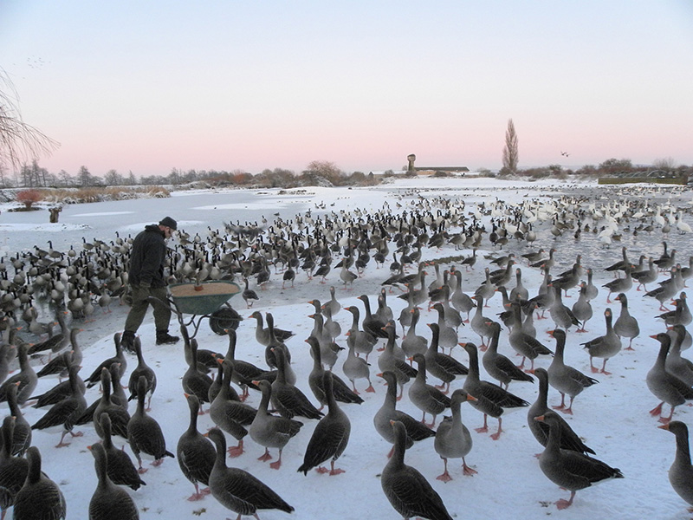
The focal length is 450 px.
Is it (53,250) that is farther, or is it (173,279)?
(53,250)

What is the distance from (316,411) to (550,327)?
5168 mm

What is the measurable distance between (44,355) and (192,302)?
11.6ft

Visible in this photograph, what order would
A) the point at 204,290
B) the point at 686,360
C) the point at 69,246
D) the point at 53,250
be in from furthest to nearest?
the point at 69,246 → the point at 53,250 → the point at 204,290 → the point at 686,360

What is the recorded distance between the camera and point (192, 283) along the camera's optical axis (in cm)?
769

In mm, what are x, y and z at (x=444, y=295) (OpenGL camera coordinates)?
(1845, -674, -8461)

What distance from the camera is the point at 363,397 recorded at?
5988mm

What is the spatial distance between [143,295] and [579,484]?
6782mm

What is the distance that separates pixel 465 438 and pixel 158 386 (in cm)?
431

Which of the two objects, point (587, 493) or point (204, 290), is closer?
point (587, 493)

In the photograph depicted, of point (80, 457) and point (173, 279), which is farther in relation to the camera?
point (173, 279)

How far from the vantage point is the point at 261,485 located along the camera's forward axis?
149 inches

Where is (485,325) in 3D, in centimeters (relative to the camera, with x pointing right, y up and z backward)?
(221, -104, -718)

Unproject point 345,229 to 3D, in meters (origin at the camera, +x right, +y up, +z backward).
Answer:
(-0.07, 1.55, -22.67)

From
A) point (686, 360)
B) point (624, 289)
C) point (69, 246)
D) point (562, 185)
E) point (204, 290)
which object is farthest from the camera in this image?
point (562, 185)

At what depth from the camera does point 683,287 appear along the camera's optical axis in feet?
32.1

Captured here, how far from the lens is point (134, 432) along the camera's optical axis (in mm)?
4473

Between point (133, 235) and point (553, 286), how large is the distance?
21215mm

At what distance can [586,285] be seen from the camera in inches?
369

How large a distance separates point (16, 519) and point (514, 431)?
4.72 m

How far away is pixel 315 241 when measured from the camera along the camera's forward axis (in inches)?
784

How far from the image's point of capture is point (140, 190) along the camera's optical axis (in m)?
74.9

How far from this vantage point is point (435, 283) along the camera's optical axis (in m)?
11.1
